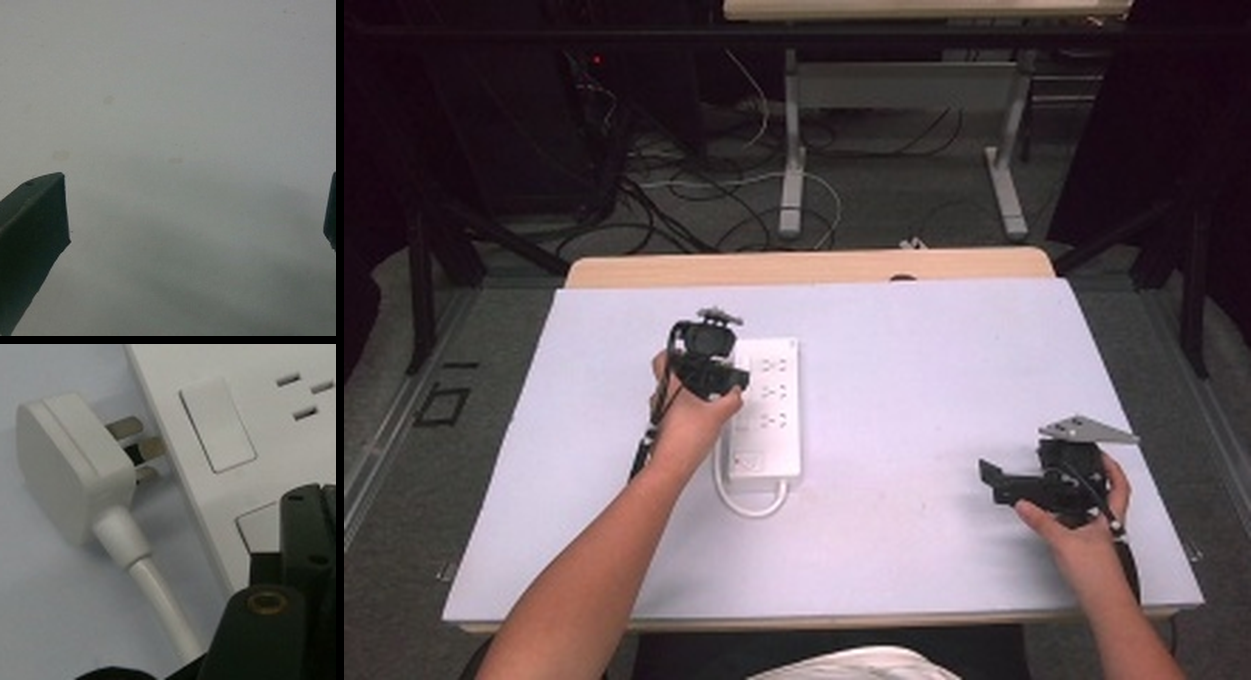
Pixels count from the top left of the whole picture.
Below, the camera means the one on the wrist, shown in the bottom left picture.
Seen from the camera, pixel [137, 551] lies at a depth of 6 inches.
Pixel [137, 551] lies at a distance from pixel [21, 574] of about 2 inches.
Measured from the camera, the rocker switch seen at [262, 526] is 5 inches away.
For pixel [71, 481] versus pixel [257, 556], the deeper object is pixel [71, 481].
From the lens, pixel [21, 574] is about 7 inches away.
